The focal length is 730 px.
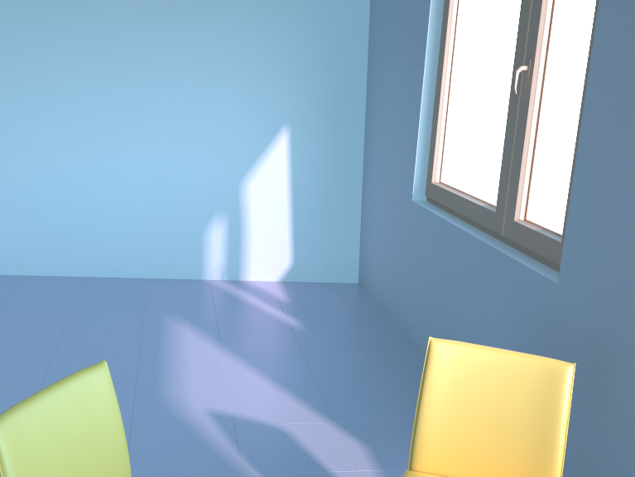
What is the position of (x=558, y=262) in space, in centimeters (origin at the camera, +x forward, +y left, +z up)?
(248, -79, -8)

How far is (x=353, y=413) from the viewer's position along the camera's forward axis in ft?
9.70

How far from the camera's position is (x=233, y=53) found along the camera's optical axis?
14.8ft

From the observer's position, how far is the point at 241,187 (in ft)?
15.1

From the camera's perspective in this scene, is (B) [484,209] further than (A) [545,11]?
Yes

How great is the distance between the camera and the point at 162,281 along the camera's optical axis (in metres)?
4.57

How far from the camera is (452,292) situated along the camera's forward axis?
10.6 ft

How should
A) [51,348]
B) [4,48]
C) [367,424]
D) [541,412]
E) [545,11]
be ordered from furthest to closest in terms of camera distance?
[4,48]
[51,348]
[367,424]
[545,11]
[541,412]

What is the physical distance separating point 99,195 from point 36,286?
66 centimetres

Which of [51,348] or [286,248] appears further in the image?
[286,248]

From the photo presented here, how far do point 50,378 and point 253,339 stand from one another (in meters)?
1.03

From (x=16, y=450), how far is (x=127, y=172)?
3.32 metres

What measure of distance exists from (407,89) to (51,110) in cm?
211

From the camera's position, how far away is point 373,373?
11.0 ft

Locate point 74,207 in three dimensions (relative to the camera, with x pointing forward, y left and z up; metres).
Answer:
(4.45, 1.49, 0.19)

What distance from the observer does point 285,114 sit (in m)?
4.61

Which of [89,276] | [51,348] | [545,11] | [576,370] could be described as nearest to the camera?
[576,370]

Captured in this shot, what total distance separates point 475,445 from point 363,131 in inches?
124

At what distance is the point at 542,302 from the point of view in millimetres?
2462

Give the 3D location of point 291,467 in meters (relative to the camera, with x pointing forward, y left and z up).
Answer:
(2.52, 0.09, -0.79)

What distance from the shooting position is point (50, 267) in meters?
4.51

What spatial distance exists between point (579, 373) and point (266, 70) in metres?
2.94
